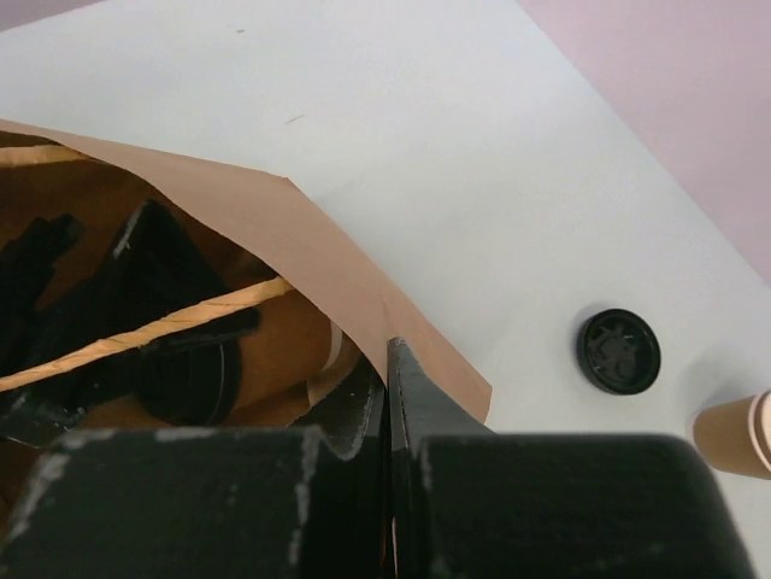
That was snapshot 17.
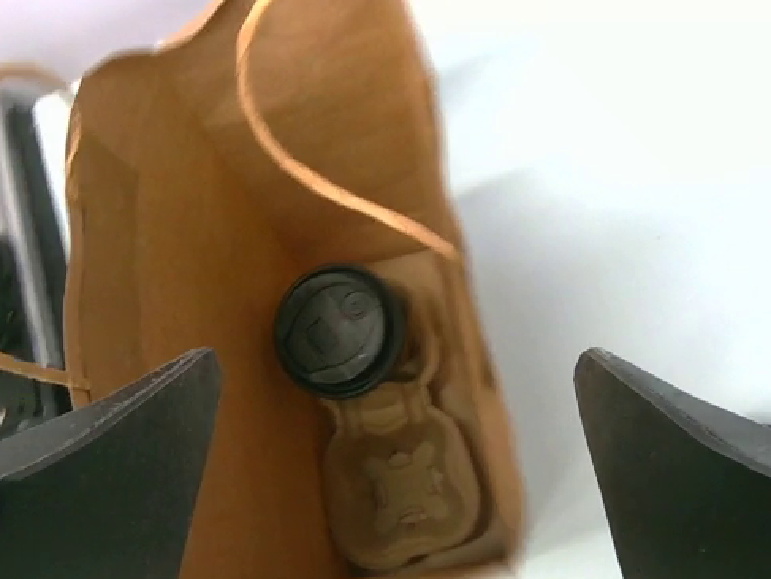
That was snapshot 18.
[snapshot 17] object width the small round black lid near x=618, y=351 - 9.1 cm
